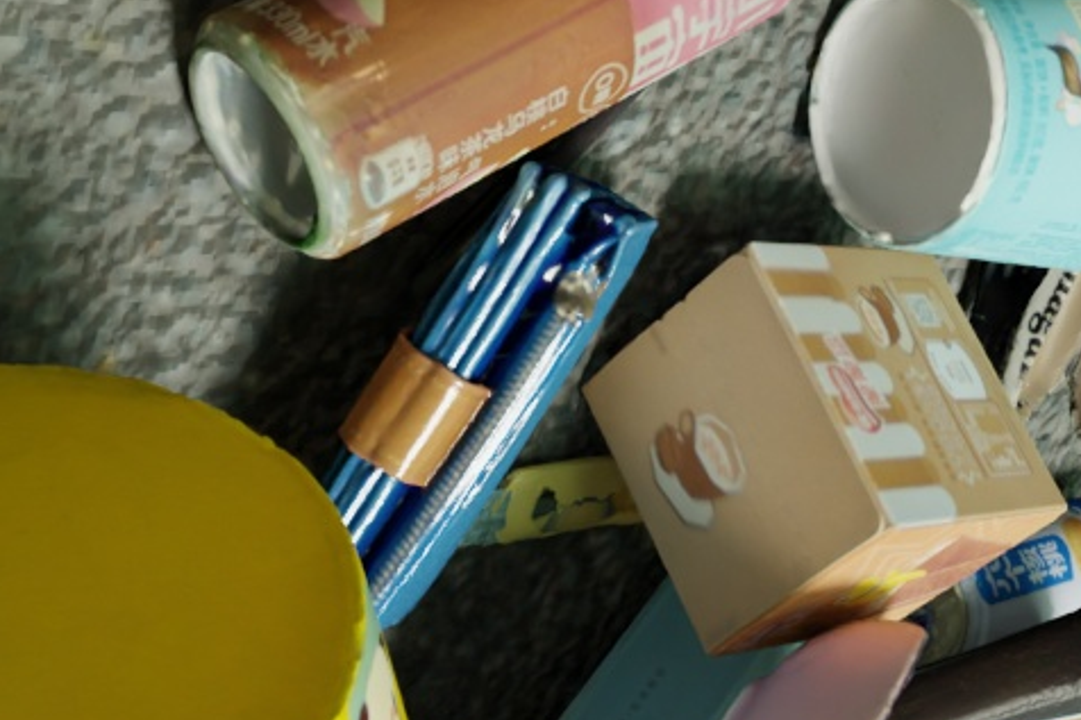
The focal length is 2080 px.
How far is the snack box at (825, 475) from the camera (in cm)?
61.3
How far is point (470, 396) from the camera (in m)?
0.509
